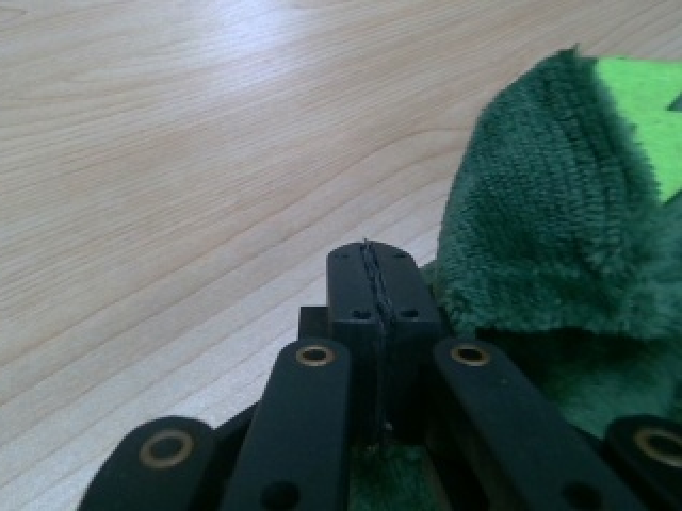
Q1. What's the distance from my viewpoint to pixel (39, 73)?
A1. The depth is 7.3 inches.

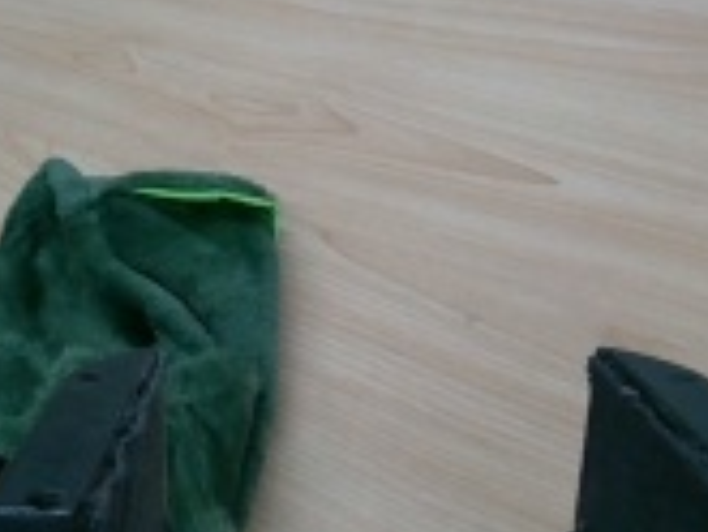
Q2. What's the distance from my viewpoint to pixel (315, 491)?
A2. The depth is 8.9 inches.

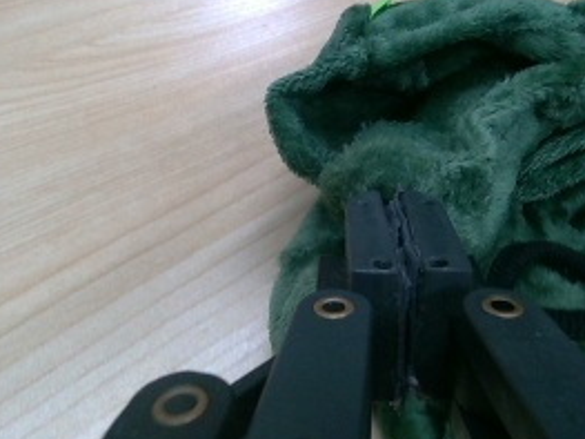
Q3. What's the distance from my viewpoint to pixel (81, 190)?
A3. The depth is 7.8 inches.

